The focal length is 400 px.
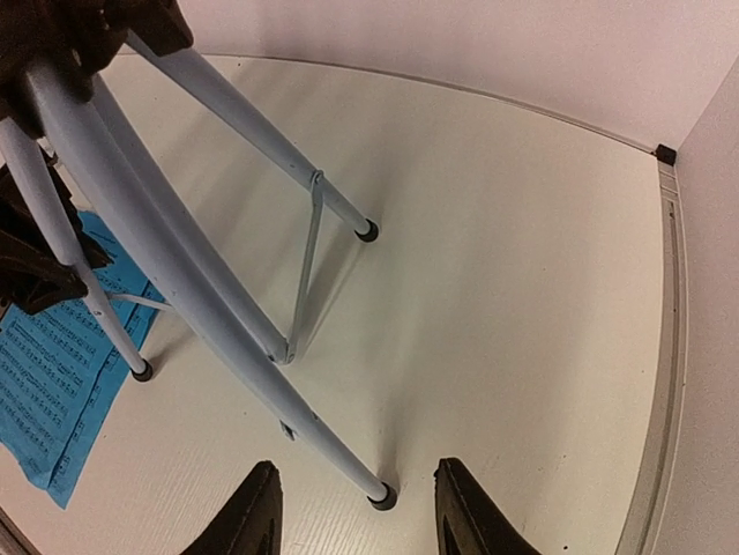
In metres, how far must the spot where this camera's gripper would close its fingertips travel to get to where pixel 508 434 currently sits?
0.237

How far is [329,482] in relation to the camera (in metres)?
0.281

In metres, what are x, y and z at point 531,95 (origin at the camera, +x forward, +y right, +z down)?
(0.457, 0.226, -0.242)

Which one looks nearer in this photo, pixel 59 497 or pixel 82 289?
pixel 82 289

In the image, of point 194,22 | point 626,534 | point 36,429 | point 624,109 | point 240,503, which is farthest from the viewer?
point 194,22

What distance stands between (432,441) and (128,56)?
32.90 inches

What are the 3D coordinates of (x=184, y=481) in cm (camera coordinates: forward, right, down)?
(28.3, -15.0, 17.2)

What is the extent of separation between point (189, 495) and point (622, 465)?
0.366 meters

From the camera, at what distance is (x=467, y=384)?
0.308 m

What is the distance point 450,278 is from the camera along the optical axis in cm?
35.1

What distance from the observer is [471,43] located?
42.4 centimetres

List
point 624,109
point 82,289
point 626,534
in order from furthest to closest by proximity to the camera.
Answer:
point 624,109
point 626,534
point 82,289

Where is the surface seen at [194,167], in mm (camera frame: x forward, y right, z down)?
(439, -202, -134)

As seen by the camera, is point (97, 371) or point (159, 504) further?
point (97, 371)

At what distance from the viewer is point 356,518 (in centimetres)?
26.7

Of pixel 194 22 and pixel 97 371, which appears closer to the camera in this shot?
pixel 97 371

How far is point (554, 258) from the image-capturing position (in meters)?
0.352

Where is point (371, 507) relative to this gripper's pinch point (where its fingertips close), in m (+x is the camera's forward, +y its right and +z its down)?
(0.176, 0.008, 0.122)

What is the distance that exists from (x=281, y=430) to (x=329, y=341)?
0.280 feet

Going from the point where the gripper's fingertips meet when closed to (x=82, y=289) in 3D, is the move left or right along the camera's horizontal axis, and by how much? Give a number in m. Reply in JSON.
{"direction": "left", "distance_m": 0.132}

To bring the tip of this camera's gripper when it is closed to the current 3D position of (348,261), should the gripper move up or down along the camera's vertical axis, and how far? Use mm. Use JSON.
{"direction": "up", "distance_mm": 67}

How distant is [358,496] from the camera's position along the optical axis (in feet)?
0.899

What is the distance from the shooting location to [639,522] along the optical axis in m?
0.243

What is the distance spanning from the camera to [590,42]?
35.2 centimetres

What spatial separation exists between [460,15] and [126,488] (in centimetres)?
61.3

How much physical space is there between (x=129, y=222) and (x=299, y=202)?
1.056 ft

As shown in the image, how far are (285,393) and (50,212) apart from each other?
0.472 feet
